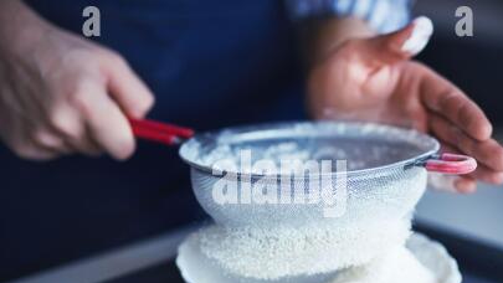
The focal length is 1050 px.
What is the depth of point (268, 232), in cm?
71.1
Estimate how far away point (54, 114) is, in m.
0.873
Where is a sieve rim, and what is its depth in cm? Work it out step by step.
Position in the image: (311, 133)
Edge pixels: (179, 150), (437, 143)
Span in pixels = sqrt((437 - 179)^2 + (150 - 143)^2) = 258 px
Actual span: about 20.3 cm
Distance from the camera = focal length * actual span / span in pixels = 1050 * 20.3 / 258 = 82.6 cm
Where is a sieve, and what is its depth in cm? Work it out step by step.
Position in the image: (309, 194)
Edge pixels: (135, 134), (473, 169)
Span in pixels = sqrt((473 - 135)^2 + (169 - 134)^2) = 340 px
Actual span: about 22.9 cm
Distance from the camera = focal length * actual span / span in pixels = 1050 * 22.9 / 340 = 70.7 cm
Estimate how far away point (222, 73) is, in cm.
109.9
